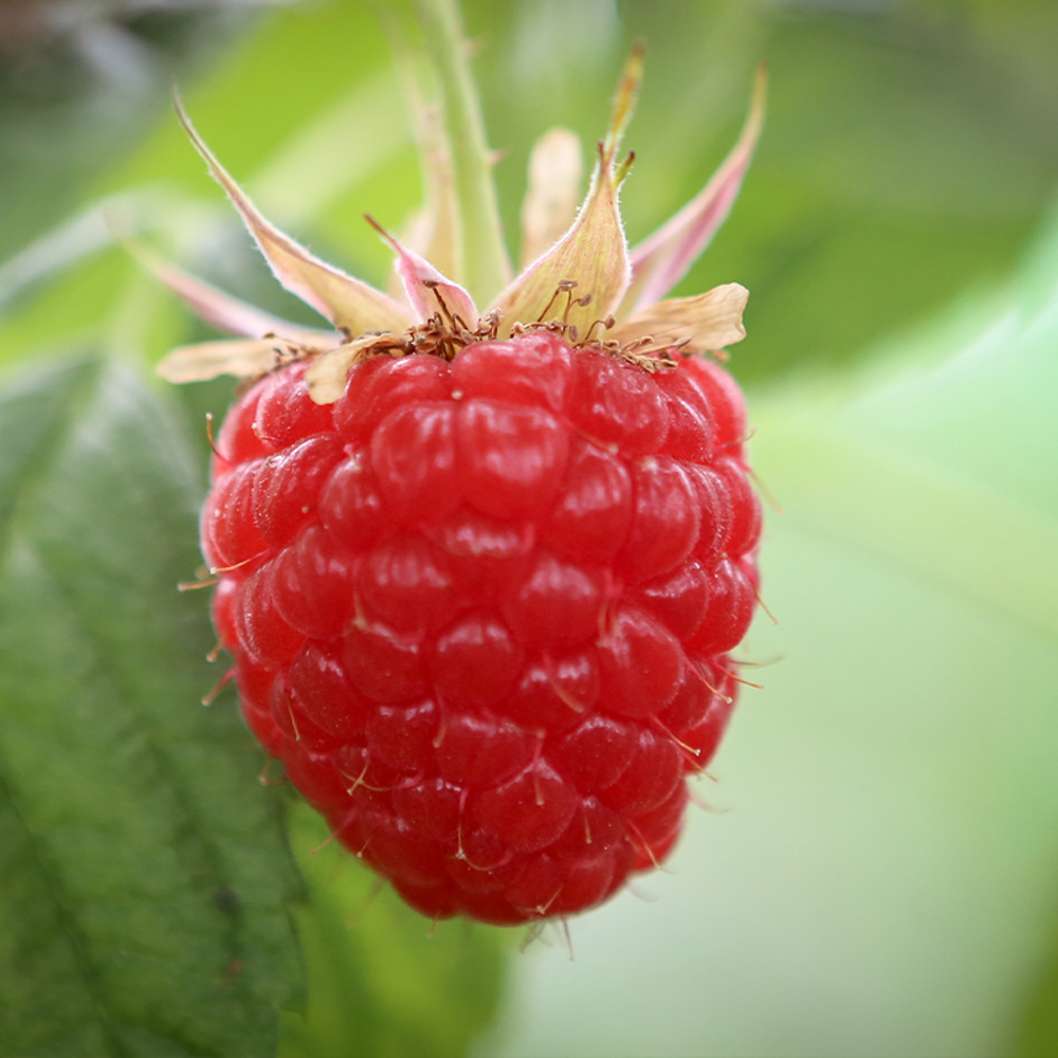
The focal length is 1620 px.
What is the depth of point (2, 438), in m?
0.070
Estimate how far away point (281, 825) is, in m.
0.063
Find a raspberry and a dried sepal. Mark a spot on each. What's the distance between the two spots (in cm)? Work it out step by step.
Raspberry: at (490, 532), depth ≈ 5.3 cm
Dried sepal: at (585, 240), depth ≈ 5.8 cm
Difference across the image ≈ 1.1 cm
Depth difference = 5.8 − 5.3 = 0.5 cm
Total distance = √(difference across the image² + depth difference²) = √(1.1² + 0.5²) = 1.2 cm
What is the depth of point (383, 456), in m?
0.054
